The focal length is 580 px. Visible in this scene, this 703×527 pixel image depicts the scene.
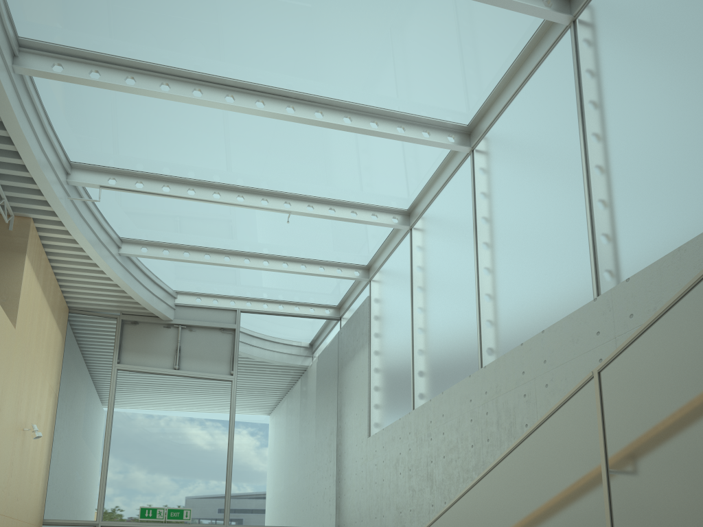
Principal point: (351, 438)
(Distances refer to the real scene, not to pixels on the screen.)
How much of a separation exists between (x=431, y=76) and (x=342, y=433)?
5.95 meters

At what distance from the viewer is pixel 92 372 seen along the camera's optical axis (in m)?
9.67

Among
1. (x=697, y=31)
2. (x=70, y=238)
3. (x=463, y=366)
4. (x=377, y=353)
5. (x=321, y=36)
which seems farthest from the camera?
(x=377, y=353)

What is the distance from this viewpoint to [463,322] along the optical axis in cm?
636

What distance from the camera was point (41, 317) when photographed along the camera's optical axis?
786 cm

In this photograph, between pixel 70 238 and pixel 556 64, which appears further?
pixel 70 238

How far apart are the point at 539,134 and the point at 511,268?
46.2 inches

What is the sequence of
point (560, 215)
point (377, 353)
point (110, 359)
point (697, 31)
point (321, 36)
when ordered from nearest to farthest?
point (697, 31), point (560, 215), point (321, 36), point (377, 353), point (110, 359)

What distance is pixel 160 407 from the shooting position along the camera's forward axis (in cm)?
990

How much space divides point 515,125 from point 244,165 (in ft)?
10.3

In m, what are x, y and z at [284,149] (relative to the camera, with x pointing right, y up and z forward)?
(-0.76, 3.30, 6.65)

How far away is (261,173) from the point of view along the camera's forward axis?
7.09 metres

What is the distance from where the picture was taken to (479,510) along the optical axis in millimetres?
2666

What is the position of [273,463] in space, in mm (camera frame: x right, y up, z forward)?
(-1375, -450, 10290)

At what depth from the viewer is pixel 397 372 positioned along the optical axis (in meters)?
8.14

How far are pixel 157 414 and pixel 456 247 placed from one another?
19.0 ft

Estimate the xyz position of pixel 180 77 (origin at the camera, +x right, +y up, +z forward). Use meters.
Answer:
(-1.62, 3.42, 5.53)

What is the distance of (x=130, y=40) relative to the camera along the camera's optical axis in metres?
5.13

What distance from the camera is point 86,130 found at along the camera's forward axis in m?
6.22

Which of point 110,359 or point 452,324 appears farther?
point 110,359

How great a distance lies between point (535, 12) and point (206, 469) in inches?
301

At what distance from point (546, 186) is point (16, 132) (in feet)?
16.0

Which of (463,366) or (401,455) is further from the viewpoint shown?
(401,455)
